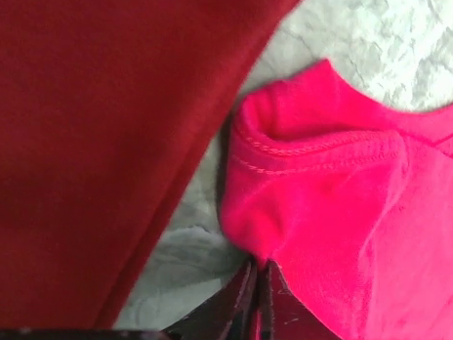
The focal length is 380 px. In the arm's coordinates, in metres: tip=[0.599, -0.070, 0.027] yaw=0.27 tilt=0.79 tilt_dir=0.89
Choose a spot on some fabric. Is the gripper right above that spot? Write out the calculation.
Fabric: at (386, 210)
Going straight down, the gripper lands at: (261, 267)
Error right in the image ≈ 0.059 m
Error up in the image ≈ 0.013 m
Image right, in the arm's axes = (cos(yaw), sin(yaw)) = (cos(0.27), sin(0.27)) = (0.964, 0.267)
Image up, in the arm's axes = (-sin(yaw), cos(yaw)) = (-0.267, 0.964)
Move = error right * image right + error up * image up = 0.059 * (0.964, 0.267) + 0.013 * (-0.267, 0.964) = (0.053, 0.028) m
New position = tip + move = (0.599, -0.070) + (0.053, 0.028) = (0.652, -0.042) m
Distance to move = sqrt(0.053^2 + 0.028^2) = 0.060 m
Lined up (within 0.02 m)? 0.060 >= 0.02, so no
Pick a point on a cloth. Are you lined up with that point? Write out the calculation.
Cloth: at (101, 90)
Going straight down, the gripper lands at: (261, 267)
Error right in the image ≈ -0.048 m
Error up in the image ≈ 0.069 m
Image right, in the arm's axes = (cos(yaw), sin(yaw)) = (cos(0.27), sin(0.27)) = (0.964, 0.267)
Image up, in the arm's axes = (-sin(yaw), cos(yaw)) = (-0.267, 0.964)
Move = error right * image right + error up * image up = -0.048 * (0.964, 0.267) + 0.069 * (-0.267, 0.964) = (-0.065, 0.054) m
New position = tip + move = (0.599, -0.070) + (-0.065, 0.054) = (0.534, -0.016) m
Distance to move = sqrt((-0.065)^2 + 0.054^2) = 0.085 m
Lined up (within 0.02 m)? 0.085 >= 0.02, so no
